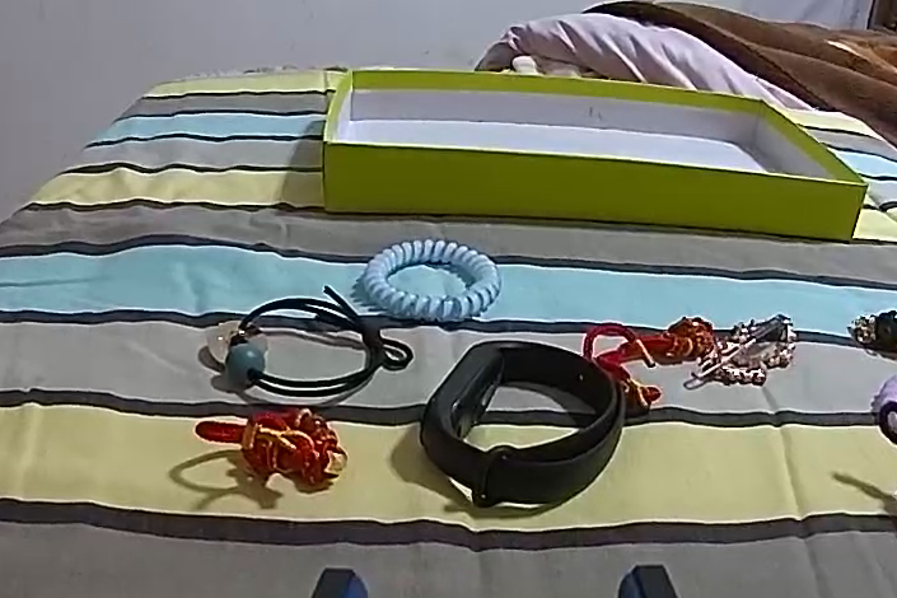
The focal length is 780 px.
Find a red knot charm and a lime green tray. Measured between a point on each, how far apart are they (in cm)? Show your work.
Red knot charm: at (276, 445), depth: about 21.1 cm
Lime green tray: at (591, 181), depth: about 35.2 cm
Offset across the image: about 15.4 cm
Depth offset = 35.2 - 21.1 = 14.1 cm
Total distance = sqrt(offset across the image^2 + depth offset^2) = sqrt(15.4^2 + 14.1^2) = 20.9 cm
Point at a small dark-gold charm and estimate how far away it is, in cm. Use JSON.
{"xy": [887, 331], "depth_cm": 29.7}
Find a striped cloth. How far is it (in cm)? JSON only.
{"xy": [117, 570], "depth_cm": 17.8}
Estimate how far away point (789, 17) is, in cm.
195.8
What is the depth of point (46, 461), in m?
0.20
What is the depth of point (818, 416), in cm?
25.8
